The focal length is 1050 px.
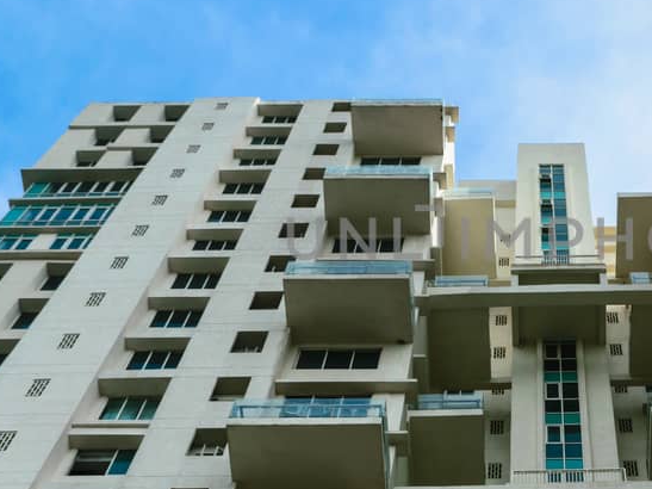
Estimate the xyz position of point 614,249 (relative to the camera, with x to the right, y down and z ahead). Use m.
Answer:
(15.84, 0.31, 56.19)

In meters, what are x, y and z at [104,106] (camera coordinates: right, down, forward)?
(-11.27, -7.28, 58.92)

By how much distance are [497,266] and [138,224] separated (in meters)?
16.8

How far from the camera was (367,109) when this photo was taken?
49.1 metres

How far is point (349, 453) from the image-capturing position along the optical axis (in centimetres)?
3079

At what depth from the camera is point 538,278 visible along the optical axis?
4368 centimetres

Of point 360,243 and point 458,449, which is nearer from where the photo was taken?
point 458,449

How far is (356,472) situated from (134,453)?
7.21m

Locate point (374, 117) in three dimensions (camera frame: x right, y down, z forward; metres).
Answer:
(2.33, -5.89, 49.11)

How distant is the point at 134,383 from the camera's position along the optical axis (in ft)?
119

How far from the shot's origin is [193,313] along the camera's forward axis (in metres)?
40.7

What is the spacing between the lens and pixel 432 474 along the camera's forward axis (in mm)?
36443

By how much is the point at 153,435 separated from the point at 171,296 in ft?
25.8

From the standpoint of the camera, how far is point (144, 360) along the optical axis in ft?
127

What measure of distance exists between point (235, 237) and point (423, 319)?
872 centimetres

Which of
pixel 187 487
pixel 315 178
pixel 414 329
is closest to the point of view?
pixel 187 487

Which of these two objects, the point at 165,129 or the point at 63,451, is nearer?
the point at 63,451

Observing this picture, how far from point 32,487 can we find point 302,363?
9666 mm

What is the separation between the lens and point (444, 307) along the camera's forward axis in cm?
4079

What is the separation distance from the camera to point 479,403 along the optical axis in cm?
3565

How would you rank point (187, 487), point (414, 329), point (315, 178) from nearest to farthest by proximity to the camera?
point (187, 487) < point (414, 329) < point (315, 178)

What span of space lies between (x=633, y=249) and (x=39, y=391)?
93.9ft

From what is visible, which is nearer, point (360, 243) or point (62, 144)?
point (360, 243)
